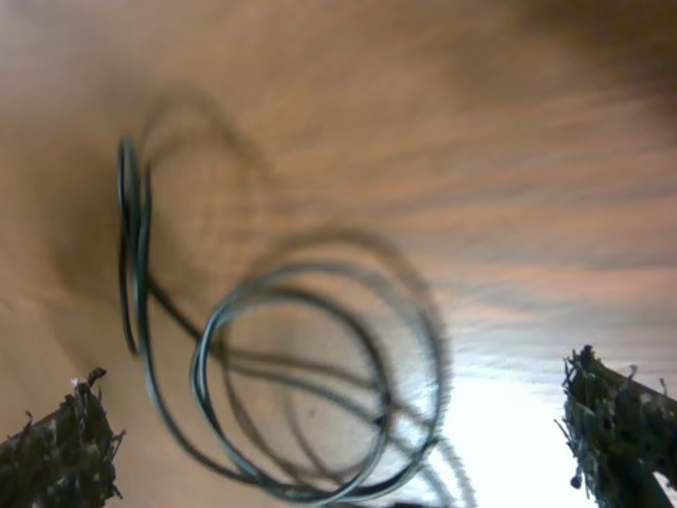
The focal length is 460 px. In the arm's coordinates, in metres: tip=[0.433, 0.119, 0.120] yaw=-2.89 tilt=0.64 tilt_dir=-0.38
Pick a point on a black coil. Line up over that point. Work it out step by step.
Black coil: pixel (264, 289)
Where the gripper would land: (469, 315)
Offset right in the picture ≈ -0.114 m
Offset up in the picture ≈ 0.002 m
Picture right, in the arm's axes = (cos(yaw), sin(yaw)) = (cos(-2.89), sin(-2.89)) = (-0.969, -0.249)
Picture up, in the arm's axes = (-sin(yaw), cos(yaw)) = (0.249, -0.969)
Move = offset right × picture right + offset up × picture up = -0.114 × (-0.969, -0.249) + 0.002 × (0.249, -0.969) = (0.111, 0.026) m
New position = tip + move = (0.433, 0.119) + (0.111, 0.026) = (0.544, 0.145) m
Length of the move = √(0.111² + 0.026²) = 0.114 m
Lined up already (within 0.02 m)? 0.114 ≥ 0.02, so no
